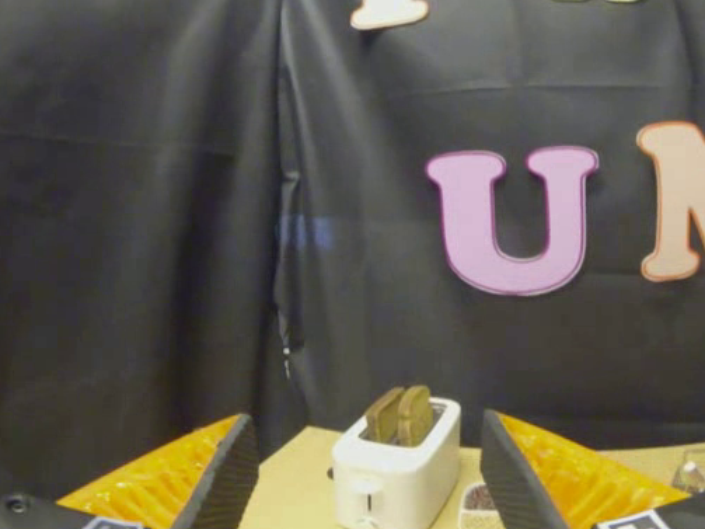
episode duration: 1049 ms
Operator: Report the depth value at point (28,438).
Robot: 499mm
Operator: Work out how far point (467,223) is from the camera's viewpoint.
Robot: 840mm
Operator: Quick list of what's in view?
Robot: Toaster with bread, table, black curtain, decorative letters, gripper fingers
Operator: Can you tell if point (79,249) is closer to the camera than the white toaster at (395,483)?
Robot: No
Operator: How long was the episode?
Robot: The episode lasted 1049 ms.
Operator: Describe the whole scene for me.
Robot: Two orange and black gripper fingers reach in from the bottom corners toward a light-coloured table. A white toaster with two slices of bread sits on the table between them. Behind it hangs a black curtain with colourful letters on it, including a purple U.
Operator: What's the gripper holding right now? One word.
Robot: Nothing
